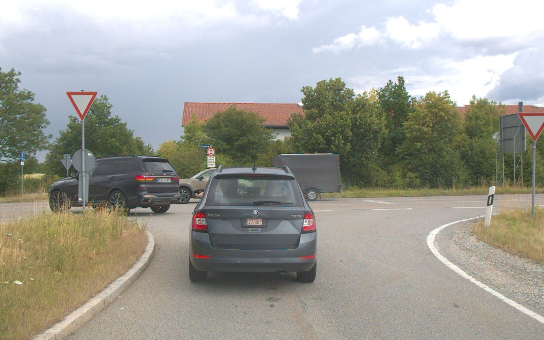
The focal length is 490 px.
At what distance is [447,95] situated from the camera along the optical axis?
38.9 metres

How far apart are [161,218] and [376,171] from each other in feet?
95.5

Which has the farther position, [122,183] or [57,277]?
[122,183]

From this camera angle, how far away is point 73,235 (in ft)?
29.5

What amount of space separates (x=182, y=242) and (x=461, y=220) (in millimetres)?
7712

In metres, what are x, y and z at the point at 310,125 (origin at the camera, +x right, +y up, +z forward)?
(2.80, 3.11, 35.81)

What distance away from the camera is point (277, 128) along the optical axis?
53.5 meters

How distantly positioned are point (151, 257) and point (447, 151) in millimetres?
36221

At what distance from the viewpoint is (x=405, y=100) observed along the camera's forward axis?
4401 centimetres

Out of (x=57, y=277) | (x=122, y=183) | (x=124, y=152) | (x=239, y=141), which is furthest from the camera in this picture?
(x=124, y=152)

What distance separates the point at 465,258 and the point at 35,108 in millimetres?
33822

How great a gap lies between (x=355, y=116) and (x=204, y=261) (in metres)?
31.3

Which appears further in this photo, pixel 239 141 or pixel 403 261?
pixel 239 141

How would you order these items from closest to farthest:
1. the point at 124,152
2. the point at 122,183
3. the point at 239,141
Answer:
the point at 122,183, the point at 239,141, the point at 124,152

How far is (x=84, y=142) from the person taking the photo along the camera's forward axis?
4914 cm

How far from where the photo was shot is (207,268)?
5.61 m

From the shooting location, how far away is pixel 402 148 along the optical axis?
141ft

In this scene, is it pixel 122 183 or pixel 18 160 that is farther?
pixel 18 160

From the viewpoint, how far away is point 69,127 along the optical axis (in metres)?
49.6

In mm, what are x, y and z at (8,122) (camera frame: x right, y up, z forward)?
(-20093, 3466, 37428)

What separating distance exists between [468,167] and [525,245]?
1216 inches

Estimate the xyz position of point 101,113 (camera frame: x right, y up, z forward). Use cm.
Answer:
(-1722, 540, 4961)

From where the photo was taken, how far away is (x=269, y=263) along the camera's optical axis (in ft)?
18.3
